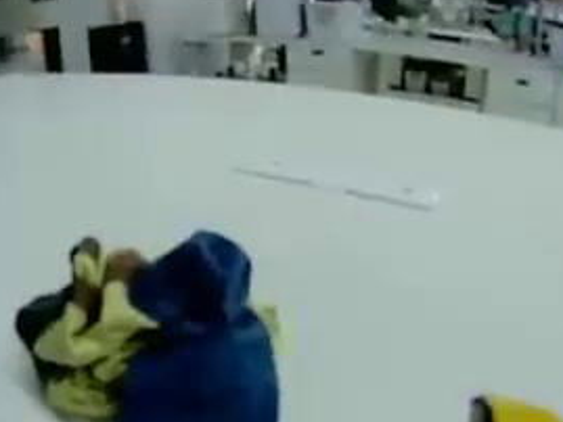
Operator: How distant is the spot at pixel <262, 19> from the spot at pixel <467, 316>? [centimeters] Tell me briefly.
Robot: Roughly 250.7 centimetres.
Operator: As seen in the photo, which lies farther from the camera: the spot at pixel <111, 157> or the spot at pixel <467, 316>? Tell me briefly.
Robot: That's the spot at pixel <111, 157>.
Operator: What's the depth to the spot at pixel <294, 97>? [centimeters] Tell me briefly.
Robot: The spot at pixel <294, 97> sits about 109.8 centimetres away.
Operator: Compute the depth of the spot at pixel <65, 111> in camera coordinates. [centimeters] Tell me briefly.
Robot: Roughly 99.4 centimetres.
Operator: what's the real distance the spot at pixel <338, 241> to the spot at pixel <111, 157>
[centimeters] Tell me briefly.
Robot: Around 42.8 centimetres.
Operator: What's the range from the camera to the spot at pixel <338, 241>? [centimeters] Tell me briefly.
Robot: It's roughly 48.3 centimetres from the lens.
